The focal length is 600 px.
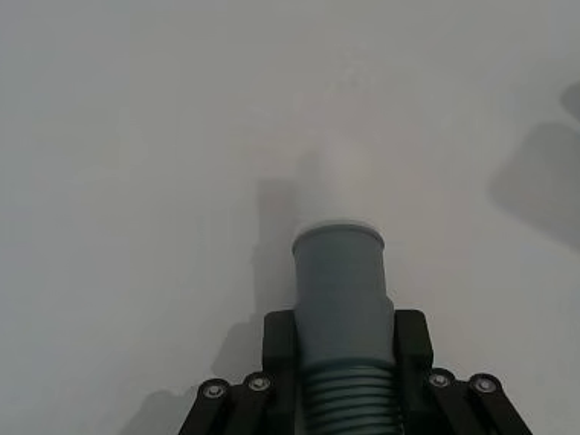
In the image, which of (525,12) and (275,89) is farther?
(525,12)

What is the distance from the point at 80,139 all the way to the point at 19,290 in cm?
4.5

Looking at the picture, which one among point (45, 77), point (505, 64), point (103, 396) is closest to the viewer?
point (103, 396)

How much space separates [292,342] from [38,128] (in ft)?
0.28

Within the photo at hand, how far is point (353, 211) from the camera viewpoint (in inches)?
6.35

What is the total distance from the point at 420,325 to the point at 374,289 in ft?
0.05

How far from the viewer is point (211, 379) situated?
140 mm

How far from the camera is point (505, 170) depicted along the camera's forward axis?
184 mm

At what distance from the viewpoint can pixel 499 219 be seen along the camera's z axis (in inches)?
6.84

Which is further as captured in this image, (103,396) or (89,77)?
(89,77)

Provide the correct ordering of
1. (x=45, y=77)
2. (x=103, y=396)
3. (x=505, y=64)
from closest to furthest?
1. (x=103, y=396)
2. (x=45, y=77)
3. (x=505, y=64)

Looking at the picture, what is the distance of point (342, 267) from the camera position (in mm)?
146

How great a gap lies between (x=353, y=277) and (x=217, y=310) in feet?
0.11

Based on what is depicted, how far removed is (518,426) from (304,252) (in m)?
0.06

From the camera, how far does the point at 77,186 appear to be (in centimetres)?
15.5

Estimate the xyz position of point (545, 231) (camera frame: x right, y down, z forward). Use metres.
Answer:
(0.076, 0.004, 0.175)

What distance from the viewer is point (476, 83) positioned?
0.663 ft

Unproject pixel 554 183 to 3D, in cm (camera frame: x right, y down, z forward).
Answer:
(8.3, -1.0, 18.5)

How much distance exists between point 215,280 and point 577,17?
180 millimetres

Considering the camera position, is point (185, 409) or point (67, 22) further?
point (67, 22)

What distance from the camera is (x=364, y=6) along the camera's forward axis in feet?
0.69

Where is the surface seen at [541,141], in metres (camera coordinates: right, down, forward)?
(0.082, -0.025, 0.193)

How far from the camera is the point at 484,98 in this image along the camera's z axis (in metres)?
0.20
